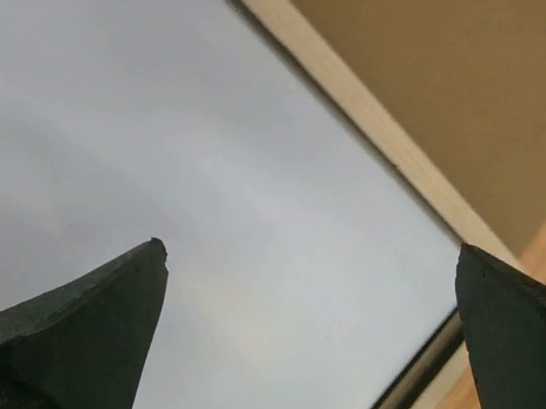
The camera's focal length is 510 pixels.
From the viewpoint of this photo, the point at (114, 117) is 0.225 meters away.
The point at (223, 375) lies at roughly 0.264 meters from the camera.
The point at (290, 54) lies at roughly 0.239 meters from the camera.
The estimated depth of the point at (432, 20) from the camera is 0.259 meters.
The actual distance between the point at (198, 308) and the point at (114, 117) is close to 0.098 meters.
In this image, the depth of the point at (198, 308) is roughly 0.253 meters.
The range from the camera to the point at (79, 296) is 0.103 meters.
